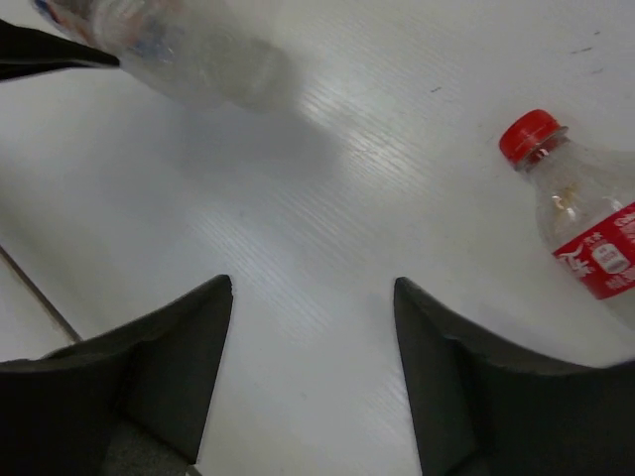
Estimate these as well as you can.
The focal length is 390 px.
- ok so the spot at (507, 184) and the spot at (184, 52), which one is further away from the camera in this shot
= spot at (184, 52)
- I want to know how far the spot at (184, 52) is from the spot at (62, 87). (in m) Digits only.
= 0.143
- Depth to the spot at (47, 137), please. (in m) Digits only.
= 0.369
